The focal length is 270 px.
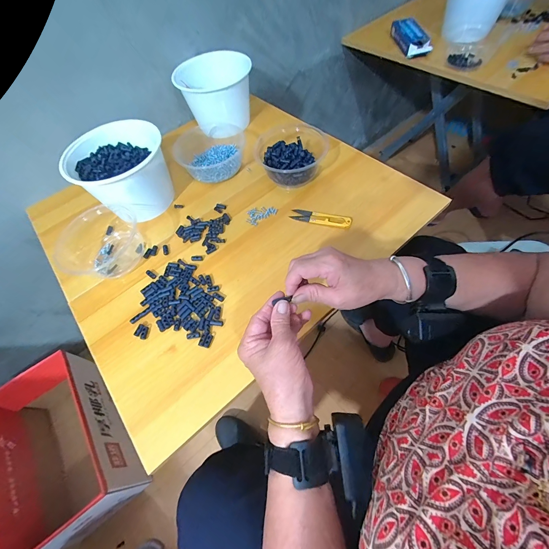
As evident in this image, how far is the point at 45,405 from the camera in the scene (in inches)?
31.90

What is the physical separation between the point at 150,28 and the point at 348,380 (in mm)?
903

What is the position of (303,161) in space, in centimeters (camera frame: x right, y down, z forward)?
(5.3, -20.5, 49.3)

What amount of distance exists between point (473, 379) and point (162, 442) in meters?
0.330

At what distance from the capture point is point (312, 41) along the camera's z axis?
0.683 meters

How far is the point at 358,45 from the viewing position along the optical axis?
2.214 ft

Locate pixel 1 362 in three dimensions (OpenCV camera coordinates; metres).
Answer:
(-0.747, 0.241, 0.742)

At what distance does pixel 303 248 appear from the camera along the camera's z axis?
44.4 cm

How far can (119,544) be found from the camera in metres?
0.639

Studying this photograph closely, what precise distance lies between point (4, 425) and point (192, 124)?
2.803ft

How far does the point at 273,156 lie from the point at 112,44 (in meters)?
0.341

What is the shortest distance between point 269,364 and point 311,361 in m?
0.581

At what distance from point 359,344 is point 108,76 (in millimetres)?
858

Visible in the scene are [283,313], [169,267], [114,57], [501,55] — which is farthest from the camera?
[501,55]

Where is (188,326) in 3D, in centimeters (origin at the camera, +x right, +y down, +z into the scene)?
(-12.3, 7.4, 38.6)

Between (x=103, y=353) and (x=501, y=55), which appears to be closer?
(x=103, y=353)

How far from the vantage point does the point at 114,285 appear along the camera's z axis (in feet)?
1.417

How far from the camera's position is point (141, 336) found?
386 millimetres

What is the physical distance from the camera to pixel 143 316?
0.400 m

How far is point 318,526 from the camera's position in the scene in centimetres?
22.5

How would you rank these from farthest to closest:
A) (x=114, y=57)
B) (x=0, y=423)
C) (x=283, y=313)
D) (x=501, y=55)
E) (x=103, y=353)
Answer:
(x=0, y=423), (x=501, y=55), (x=114, y=57), (x=103, y=353), (x=283, y=313)

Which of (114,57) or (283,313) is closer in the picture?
(283,313)

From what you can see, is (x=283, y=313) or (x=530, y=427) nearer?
(x=530, y=427)
